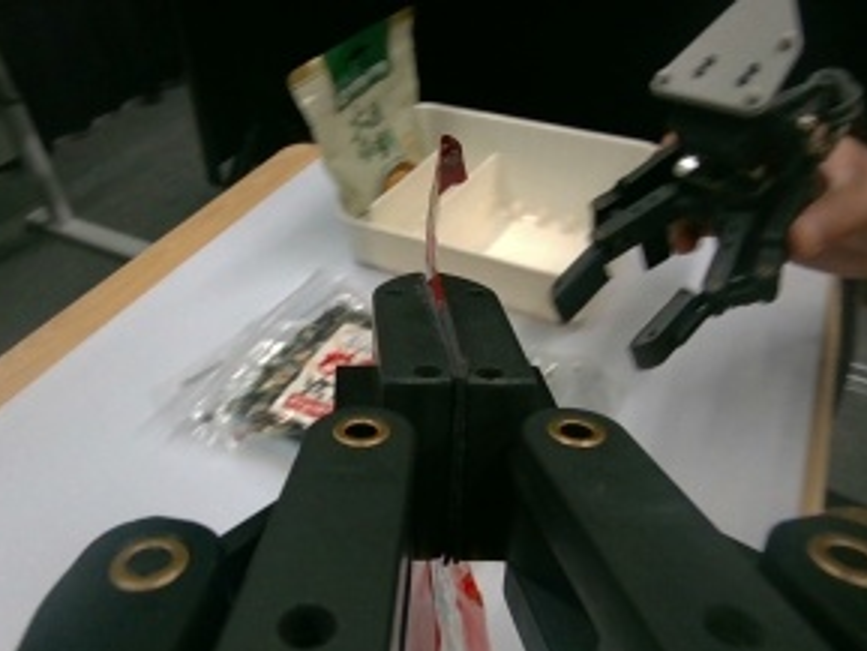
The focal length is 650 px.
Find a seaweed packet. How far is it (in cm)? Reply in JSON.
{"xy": [352, 85], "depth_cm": 50.4}
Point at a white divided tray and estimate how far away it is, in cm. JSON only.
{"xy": [511, 232], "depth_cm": 58.6}
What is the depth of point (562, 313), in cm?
34.4
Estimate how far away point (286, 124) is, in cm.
153.1
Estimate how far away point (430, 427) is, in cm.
8.7
